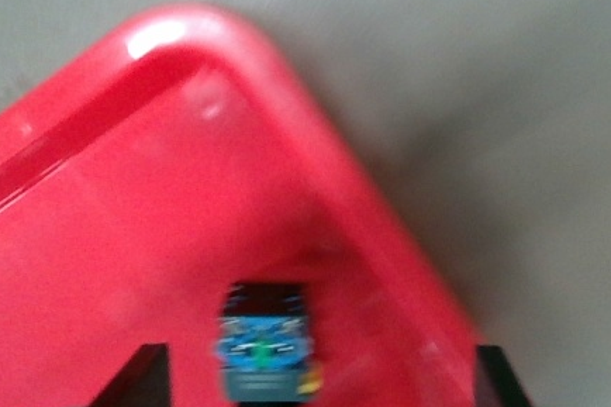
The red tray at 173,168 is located 10 cm from the end effector's fingertips.
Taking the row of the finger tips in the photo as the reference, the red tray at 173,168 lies above it.
